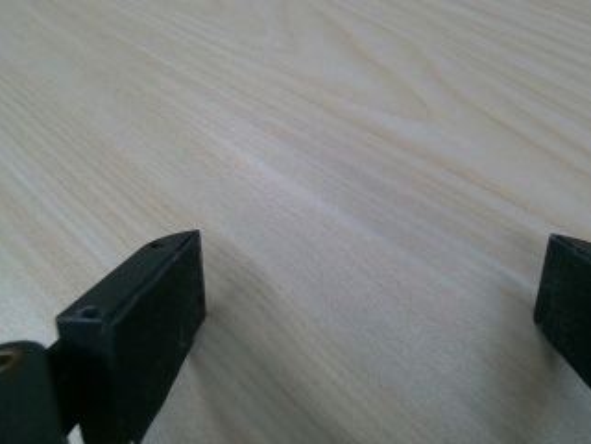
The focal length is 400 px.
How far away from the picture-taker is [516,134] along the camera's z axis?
0.404 ft

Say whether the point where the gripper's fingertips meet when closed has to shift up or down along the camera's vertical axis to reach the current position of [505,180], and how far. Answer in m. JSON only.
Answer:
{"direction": "up", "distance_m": 0.019}

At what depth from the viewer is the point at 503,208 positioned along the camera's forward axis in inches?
4.37

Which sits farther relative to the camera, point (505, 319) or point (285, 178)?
point (285, 178)

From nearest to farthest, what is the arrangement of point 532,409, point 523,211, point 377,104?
point 532,409 < point 523,211 < point 377,104

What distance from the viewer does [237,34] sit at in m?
0.155

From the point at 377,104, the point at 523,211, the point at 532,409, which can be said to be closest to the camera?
the point at 532,409

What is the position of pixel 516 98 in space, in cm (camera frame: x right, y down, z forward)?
(7.5, -4.2, 13.0)

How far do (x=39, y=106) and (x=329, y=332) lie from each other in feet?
0.408

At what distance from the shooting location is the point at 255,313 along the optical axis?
0.103 m

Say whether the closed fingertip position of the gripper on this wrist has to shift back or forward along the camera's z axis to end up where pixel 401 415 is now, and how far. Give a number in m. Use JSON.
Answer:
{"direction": "back", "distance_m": 0.023}

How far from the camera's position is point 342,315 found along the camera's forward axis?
101 mm

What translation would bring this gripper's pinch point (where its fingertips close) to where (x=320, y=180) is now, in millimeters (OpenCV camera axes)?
(-11, -19, 9)

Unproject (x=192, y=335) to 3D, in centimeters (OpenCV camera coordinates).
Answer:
(-2.4, 2.7, 9.7)

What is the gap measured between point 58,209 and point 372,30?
124mm

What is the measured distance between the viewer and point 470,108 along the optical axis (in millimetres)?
130

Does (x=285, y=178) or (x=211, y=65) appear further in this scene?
(x=211, y=65)

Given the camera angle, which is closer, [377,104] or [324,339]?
[324,339]

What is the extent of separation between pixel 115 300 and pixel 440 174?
0.094 metres

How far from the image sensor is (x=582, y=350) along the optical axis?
2.75 inches

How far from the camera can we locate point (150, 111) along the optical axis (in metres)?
0.139

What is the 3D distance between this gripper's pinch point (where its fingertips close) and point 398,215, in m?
0.014

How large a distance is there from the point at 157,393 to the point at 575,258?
0.080 m

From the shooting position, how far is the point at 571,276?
0.072 metres

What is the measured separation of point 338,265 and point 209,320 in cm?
3.6

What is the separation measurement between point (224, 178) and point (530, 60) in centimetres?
11.7

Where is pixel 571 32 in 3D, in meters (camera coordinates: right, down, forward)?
(0.105, -0.072, 0.143)
